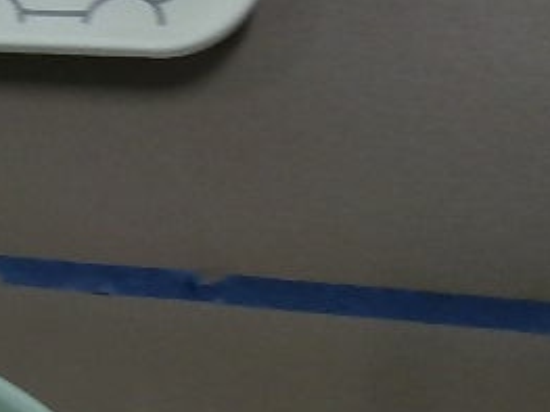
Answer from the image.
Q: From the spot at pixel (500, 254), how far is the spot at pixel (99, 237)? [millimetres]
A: 127 mm
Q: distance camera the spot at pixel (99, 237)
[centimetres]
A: 31.7 cm
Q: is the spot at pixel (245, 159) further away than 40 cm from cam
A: no
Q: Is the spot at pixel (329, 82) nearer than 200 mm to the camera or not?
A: no
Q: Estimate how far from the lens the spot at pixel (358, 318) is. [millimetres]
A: 308 mm
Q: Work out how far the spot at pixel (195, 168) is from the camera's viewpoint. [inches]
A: 12.6 in
